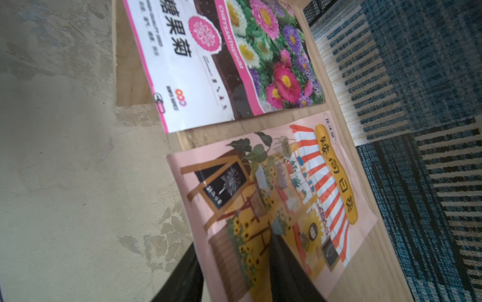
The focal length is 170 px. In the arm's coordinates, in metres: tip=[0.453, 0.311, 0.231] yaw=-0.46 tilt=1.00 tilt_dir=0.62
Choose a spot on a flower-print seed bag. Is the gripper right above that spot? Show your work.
Flower-print seed bag: pixel (235, 58)
Spot straight below the gripper: (239, 246)
Gap right in the picture: about -0.013 m
Gap up in the picture: about 0.111 m
Picture right, in the arm's axes = (cos(yaw), sin(yaw)) = (cos(-0.46), sin(-0.46)) = (0.896, -0.444)
Picture up, in the arm's axes = (-sin(yaw), cos(yaw)) = (0.444, 0.896)
Move = gap right * picture right + gap up * picture up = -0.013 * (0.896, -0.444) + 0.111 * (0.444, 0.896) = (0.038, 0.105) m
Target = tip + move = (0.453, 0.311) + (0.038, 0.105) = (0.491, 0.416) m
Length of the move = sqrt(0.038^2 + 0.105^2) = 0.112 m
Lined up (within 0.02 m)? 0.112 >= 0.02, so no
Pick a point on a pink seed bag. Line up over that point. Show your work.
Pink seed bag: pixel (287, 183)
Spot straight below the gripper: (239, 246)
Gap right in the picture: about 0.034 m
Gap up in the picture: about 0.036 m
Picture right, in the arm's axes = (cos(yaw), sin(yaw)) = (cos(-0.46), sin(-0.46)) = (0.896, -0.444)
Picture up, in the arm's axes = (-sin(yaw), cos(yaw)) = (0.444, 0.896)
Move = gap right * picture right + gap up * picture up = 0.034 * (0.896, -0.444) + 0.036 * (0.444, 0.896) = (0.046, 0.017) m
Target = tip + move = (0.453, 0.311) + (0.046, 0.017) = (0.499, 0.328) m
Length of the move = sqrt(0.046^2 + 0.017^2) = 0.049 m
Lined up already (within 0.02 m)? 0.049 >= 0.02, so no
